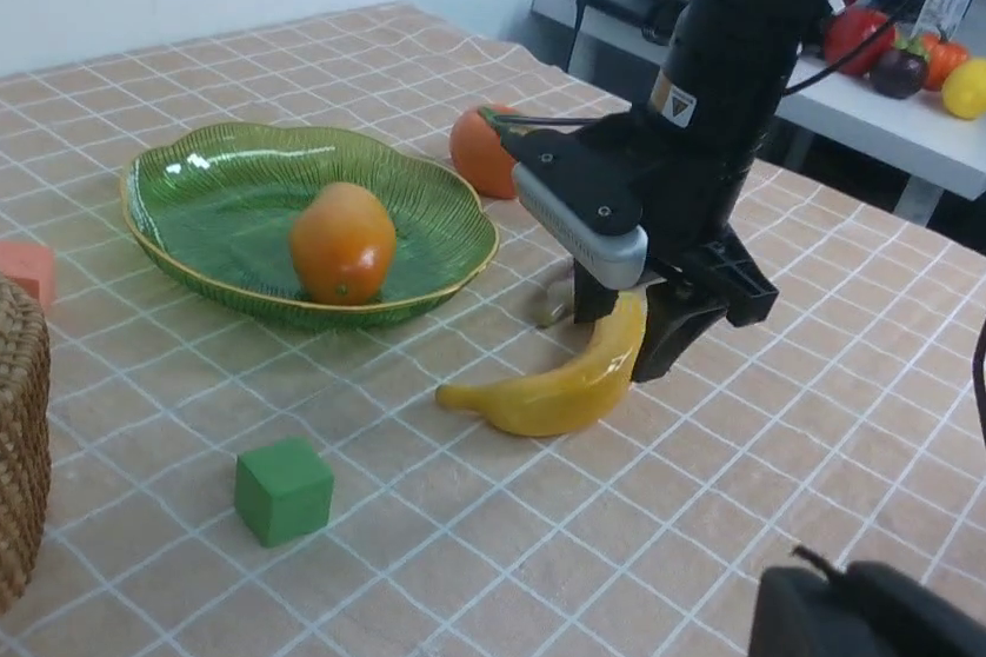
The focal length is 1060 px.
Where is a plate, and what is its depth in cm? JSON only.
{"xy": [220, 188], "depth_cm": 78.0}
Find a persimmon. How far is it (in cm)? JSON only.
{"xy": [340, 230], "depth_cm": 65.9}
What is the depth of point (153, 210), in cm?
73.2
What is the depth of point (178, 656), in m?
0.463
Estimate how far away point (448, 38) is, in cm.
122.9
